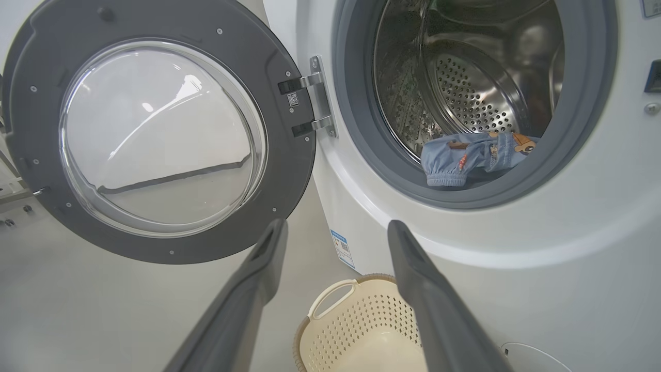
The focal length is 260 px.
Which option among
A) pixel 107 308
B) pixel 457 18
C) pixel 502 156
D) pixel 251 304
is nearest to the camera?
pixel 251 304

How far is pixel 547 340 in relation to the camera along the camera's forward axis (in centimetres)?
31.0

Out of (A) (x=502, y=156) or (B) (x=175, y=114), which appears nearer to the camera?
(A) (x=502, y=156)

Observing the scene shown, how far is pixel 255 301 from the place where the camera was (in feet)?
0.240

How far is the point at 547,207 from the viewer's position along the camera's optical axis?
26.0 centimetres

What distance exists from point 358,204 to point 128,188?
39.1 cm

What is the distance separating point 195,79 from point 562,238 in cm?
49.5

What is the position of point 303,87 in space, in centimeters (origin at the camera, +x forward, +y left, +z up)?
(43.6, 4.0, 20.5)

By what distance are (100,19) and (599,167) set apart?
59.4cm

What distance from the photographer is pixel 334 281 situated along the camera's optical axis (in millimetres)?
712

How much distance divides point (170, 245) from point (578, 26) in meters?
0.604

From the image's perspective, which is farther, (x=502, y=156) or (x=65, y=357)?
(x=65, y=357)

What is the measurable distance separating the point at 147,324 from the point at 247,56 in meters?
0.771

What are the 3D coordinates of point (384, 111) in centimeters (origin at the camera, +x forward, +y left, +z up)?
(47.9, -10.8, 18.0)

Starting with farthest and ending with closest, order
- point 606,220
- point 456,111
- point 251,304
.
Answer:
point 456,111 → point 606,220 → point 251,304

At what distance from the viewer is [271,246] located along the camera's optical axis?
0.295 feet

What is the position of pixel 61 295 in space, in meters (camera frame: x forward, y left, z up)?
(0.931, 1.011, -0.341)

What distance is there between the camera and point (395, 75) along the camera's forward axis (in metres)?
0.608

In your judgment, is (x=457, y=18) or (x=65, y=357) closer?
(x=457, y=18)

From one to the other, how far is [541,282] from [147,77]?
56.8cm

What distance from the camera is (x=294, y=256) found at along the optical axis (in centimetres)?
85.4

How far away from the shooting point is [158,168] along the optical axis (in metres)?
0.394

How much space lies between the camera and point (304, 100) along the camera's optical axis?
1.454ft
